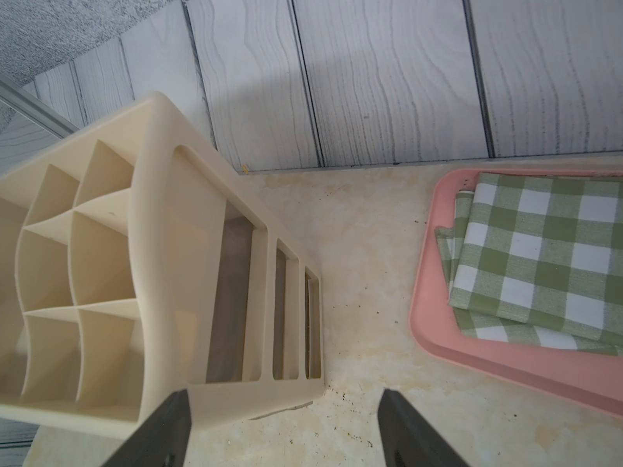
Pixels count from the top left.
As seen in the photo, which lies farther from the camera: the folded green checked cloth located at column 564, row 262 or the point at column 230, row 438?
point at column 230, row 438

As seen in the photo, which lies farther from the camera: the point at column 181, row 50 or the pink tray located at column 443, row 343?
point at column 181, row 50

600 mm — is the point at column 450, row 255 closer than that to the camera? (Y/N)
Y

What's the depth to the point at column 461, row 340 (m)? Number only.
0.286

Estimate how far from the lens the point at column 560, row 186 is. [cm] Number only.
30.7

